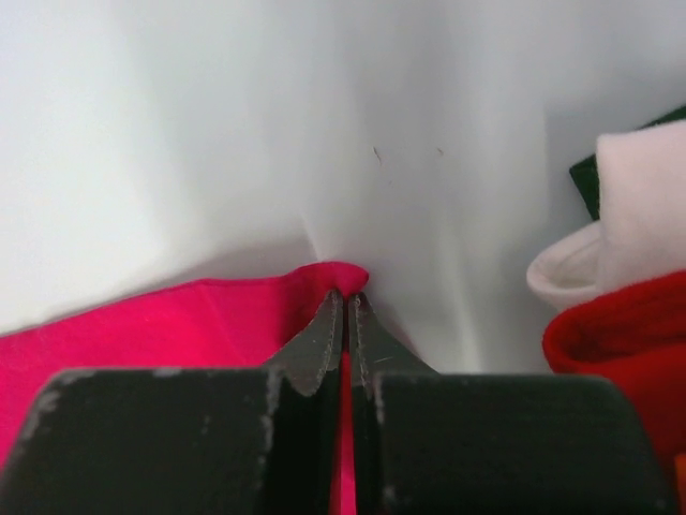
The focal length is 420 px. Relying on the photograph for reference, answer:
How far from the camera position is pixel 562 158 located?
0.124 m

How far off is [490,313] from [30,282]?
0.215 meters

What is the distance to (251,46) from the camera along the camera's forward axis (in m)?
0.143

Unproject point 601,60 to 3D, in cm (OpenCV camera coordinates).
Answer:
(7.1, -5.6, 11.5)

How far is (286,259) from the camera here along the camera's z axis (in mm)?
160

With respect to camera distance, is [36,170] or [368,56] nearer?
[368,56]

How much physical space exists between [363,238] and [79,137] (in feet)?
0.422

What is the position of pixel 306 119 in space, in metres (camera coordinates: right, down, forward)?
(-0.014, -0.048, 0.144)

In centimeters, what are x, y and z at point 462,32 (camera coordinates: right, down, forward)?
(3.4, -6.8, 12.3)

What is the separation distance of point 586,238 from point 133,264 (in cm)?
17.4

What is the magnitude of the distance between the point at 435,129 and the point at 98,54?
5.28 inches

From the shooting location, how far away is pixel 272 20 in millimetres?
139

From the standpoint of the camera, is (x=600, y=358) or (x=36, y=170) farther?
(x=36, y=170)

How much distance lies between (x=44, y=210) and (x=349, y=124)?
15.1 centimetres

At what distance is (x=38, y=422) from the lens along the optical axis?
0.126 ft

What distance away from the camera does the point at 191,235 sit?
0.558ft

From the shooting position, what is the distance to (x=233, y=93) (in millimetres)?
149

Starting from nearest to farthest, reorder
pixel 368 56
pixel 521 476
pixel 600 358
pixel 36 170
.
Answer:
pixel 521 476
pixel 600 358
pixel 368 56
pixel 36 170

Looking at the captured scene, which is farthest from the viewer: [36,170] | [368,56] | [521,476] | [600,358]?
[36,170]

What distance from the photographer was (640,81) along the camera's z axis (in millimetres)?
114

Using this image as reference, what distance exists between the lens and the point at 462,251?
140mm

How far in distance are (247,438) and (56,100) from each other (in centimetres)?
19.4

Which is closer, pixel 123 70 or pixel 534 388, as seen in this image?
pixel 534 388
